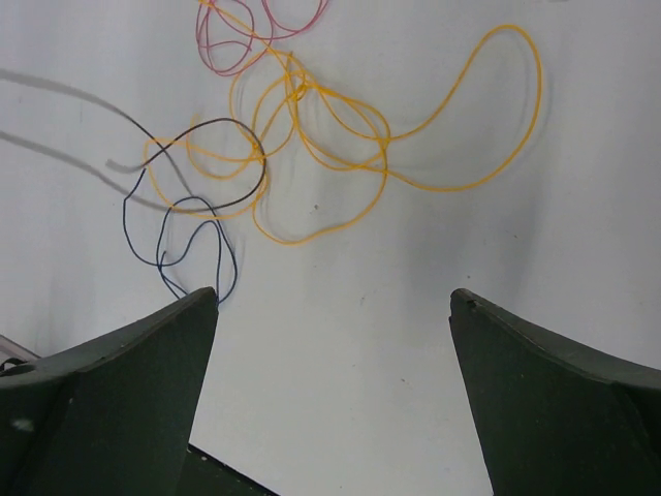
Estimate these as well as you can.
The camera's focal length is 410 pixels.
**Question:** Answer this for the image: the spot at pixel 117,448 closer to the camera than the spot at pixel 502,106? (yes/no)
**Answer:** yes

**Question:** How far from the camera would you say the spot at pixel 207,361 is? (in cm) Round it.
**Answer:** 14 centimeters

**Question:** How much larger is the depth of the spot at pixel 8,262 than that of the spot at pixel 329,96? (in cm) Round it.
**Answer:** 24 centimeters

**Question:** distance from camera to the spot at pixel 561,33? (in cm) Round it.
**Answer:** 24 centimeters

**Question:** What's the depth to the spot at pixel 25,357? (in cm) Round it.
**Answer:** 53 centimeters

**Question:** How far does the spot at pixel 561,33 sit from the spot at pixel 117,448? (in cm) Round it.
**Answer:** 29 centimeters

